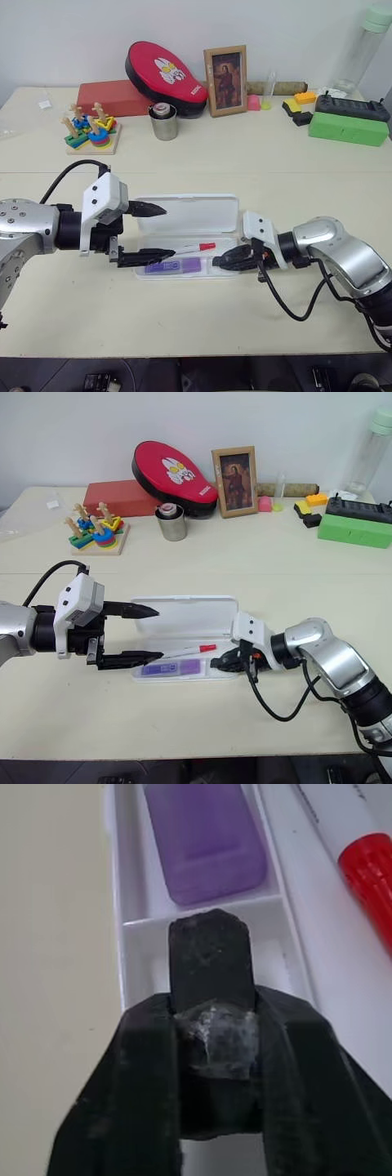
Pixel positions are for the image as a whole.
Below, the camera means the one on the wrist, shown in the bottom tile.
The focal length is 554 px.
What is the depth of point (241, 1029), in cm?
8.6
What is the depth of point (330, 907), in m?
0.136
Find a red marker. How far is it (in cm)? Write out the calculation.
Location: (319, 784)
Edges: (309, 810), (353, 786)
Apparent size = sqrt((353 - 309)^2 + (810 - 786)^2) = 50 px
Actual size ≈ 1.2 cm
Depth = focal length * actual size / apparent size = 554 * 1.2 / 50 = 13.3 cm
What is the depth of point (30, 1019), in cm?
13.9
